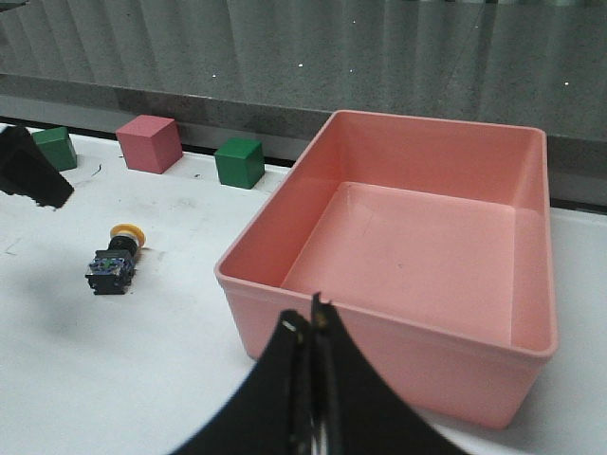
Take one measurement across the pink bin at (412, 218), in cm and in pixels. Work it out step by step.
True size ~ 23.9 cm
Opposite edges: (265, 205), (552, 289)
Apparent size = sqrt((552 - 265)**2 + (289 - 205)**2) = 299 px
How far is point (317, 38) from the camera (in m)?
0.831
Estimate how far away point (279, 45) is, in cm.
81.5
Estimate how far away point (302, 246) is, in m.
0.523
